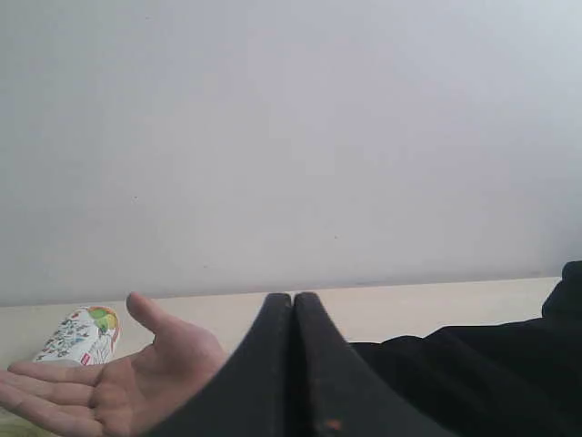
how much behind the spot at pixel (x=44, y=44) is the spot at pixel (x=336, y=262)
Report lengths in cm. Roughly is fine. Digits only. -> 11
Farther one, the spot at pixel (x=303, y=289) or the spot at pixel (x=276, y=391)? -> spot at pixel (x=303, y=289)
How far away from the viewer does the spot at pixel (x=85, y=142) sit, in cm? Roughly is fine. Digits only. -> 65
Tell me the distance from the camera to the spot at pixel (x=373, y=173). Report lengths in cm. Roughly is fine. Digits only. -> 67
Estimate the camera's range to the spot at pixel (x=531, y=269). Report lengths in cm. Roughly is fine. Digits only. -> 73
